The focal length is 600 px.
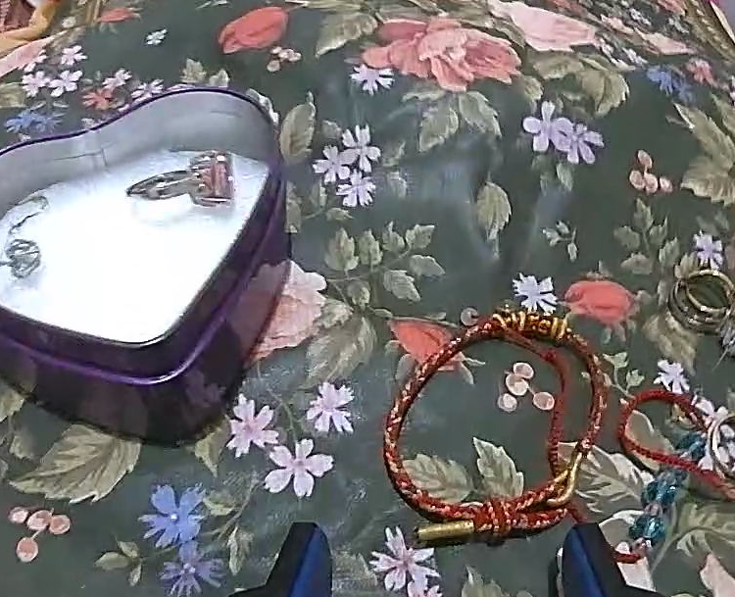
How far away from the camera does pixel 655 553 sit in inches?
4.72

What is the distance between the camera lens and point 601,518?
12.6 cm

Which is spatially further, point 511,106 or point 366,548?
point 511,106

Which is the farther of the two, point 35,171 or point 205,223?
point 35,171

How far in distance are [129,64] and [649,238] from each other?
21.9cm

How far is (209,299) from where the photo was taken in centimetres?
12.4

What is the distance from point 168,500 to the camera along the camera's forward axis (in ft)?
0.405

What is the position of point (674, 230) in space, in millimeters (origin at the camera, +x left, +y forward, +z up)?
(-107, 193, 27)

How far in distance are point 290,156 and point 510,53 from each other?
0.319ft

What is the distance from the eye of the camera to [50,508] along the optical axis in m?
0.117

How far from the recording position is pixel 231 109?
170 mm

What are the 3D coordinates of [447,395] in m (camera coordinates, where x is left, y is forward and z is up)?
(-0.019, 0.145, -0.024)

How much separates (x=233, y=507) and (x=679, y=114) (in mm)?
218

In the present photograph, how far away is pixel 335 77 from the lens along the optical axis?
20.8 centimetres

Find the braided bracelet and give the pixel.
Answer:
[496, 434]

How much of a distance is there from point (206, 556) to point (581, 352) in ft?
0.353

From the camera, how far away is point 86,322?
122 millimetres

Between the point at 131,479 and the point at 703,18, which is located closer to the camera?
the point at 131,479

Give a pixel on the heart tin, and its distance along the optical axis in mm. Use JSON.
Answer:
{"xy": [123, 268], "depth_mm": 136}
